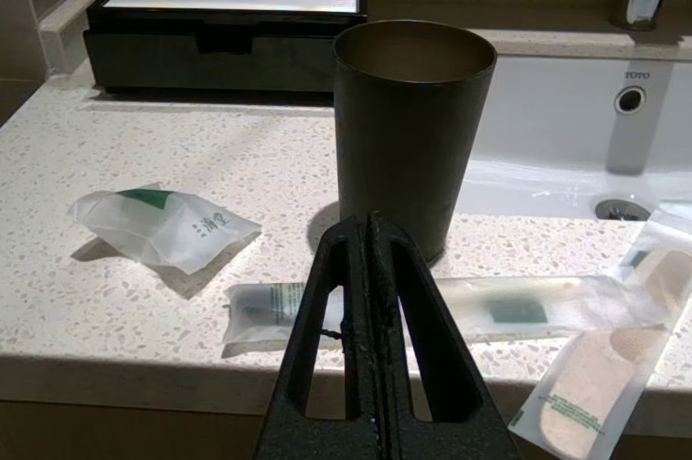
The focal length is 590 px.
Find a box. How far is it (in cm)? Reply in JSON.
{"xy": [228, 22], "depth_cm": 44.4}
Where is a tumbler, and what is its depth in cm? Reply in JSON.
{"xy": [411, 131], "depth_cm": 26.5}
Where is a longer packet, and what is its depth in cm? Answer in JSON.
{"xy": [608, 351], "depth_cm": 27.3}
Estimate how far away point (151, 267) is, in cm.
32.6
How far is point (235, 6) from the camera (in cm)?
45.5
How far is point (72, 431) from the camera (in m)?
0.321
